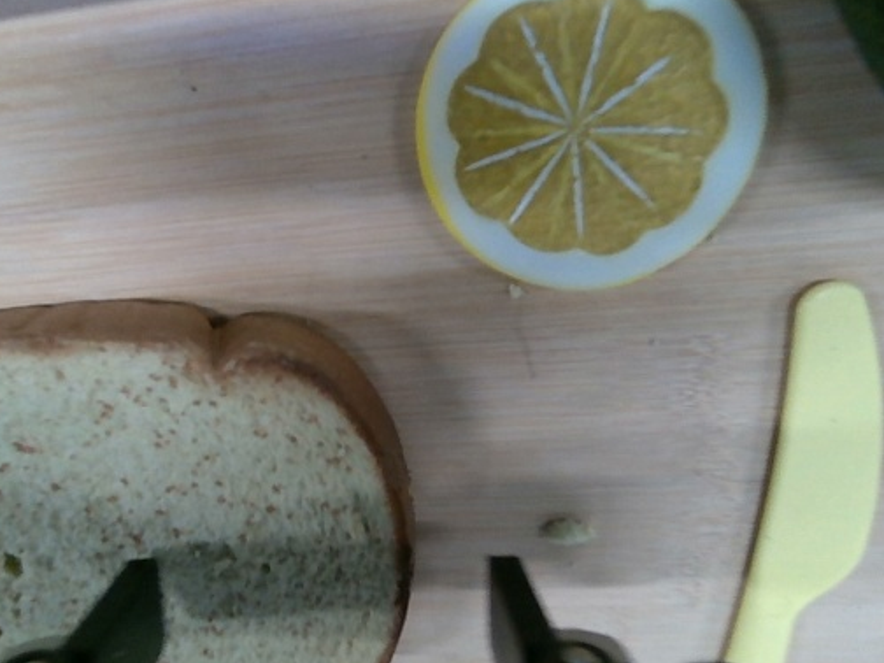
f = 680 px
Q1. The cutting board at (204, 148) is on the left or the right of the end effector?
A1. Confirmed: left.

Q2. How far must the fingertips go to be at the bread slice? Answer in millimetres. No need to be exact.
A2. Around 78 millimeters to the bread slice.

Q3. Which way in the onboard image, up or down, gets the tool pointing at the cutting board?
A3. Shift up.

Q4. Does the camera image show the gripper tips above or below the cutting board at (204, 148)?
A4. The gripper tips appear below the cutting board at (204, 148) in the camera image.

